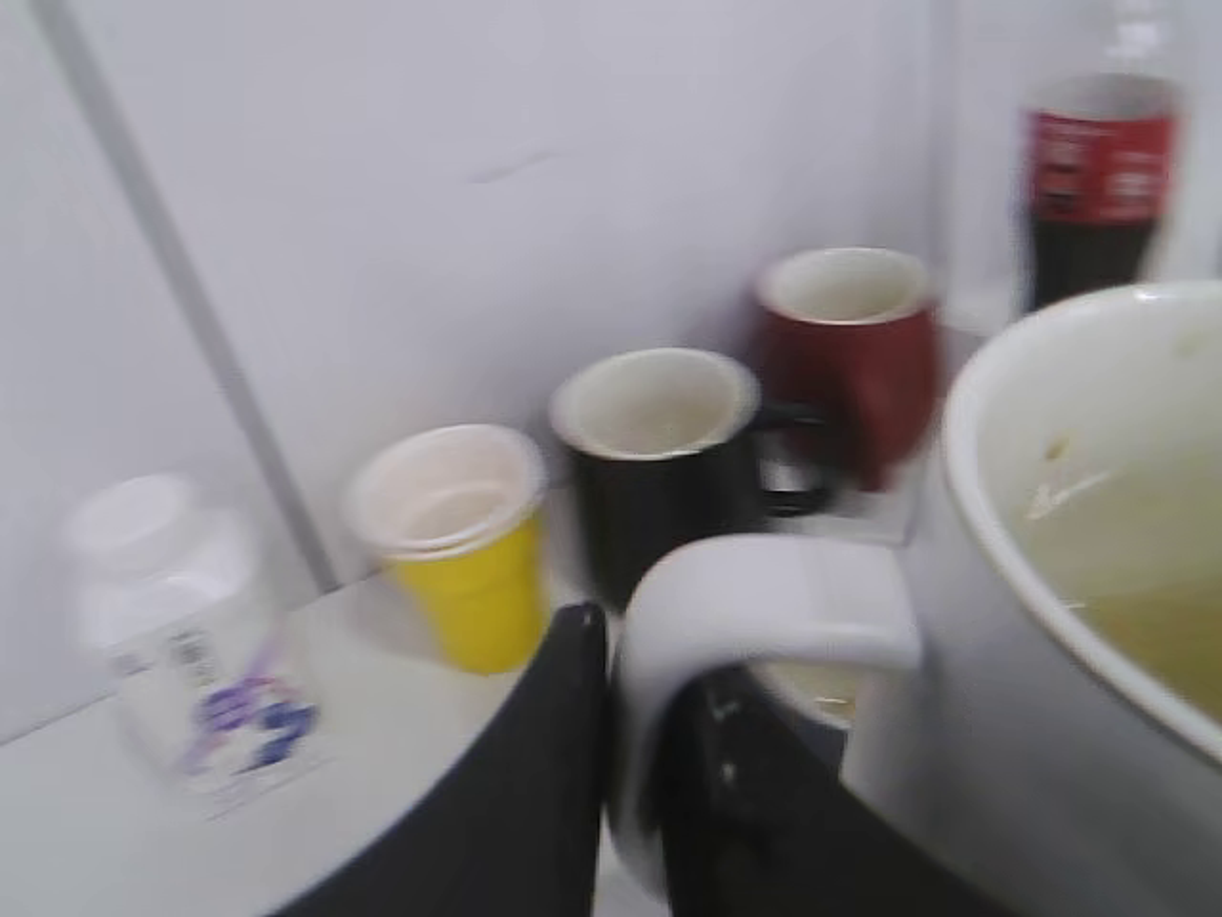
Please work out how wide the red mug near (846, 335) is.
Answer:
approximately 8.3 cm
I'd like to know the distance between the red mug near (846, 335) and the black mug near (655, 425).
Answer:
approximately 9.3 cm
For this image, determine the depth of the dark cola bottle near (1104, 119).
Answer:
approximately 38.6 cm
